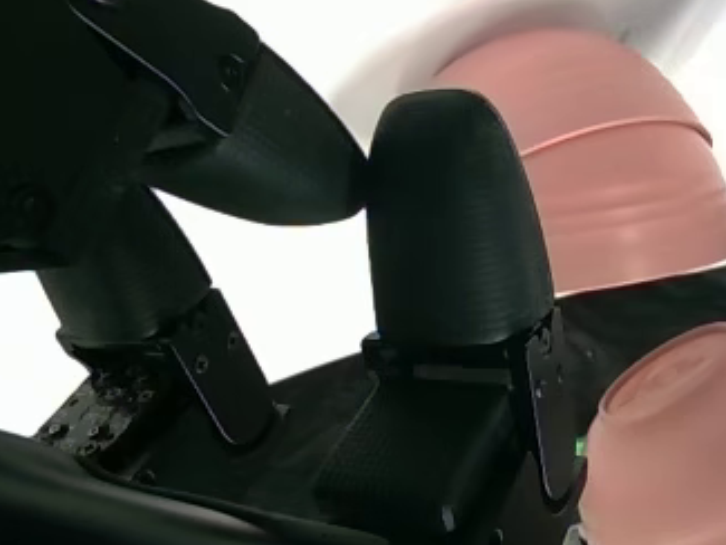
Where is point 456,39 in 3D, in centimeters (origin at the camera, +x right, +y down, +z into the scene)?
(3.3, -8.1, 31.2)

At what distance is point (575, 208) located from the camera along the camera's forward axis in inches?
10.56

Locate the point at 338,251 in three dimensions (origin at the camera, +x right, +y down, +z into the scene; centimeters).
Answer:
(-1.1, -1.0, 45.1)

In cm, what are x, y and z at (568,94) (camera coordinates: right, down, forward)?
(6.5, -5.6, 27.7)

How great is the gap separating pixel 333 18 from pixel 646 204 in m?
0.112

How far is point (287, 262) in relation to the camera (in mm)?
442

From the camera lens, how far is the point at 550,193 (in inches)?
10.69

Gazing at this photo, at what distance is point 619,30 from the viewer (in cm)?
33.9

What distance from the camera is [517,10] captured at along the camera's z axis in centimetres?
30.6

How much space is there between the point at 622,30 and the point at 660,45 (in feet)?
0.096

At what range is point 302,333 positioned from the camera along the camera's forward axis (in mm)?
556

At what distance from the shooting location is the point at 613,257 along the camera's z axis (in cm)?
26.6

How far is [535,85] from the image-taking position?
0.929 feet

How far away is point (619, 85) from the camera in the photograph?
277 mm
